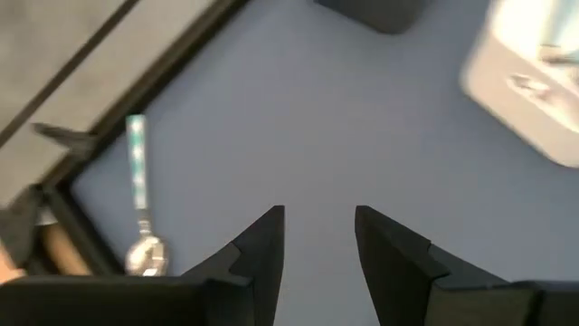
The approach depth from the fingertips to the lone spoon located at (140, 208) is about 158 mm.
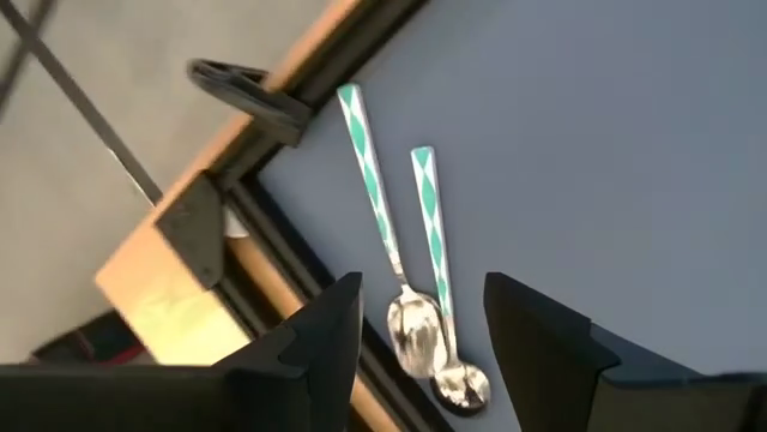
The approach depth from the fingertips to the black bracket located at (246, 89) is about 129 mm.
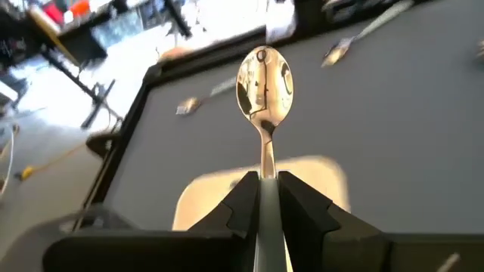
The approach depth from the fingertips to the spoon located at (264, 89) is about 23 mm.
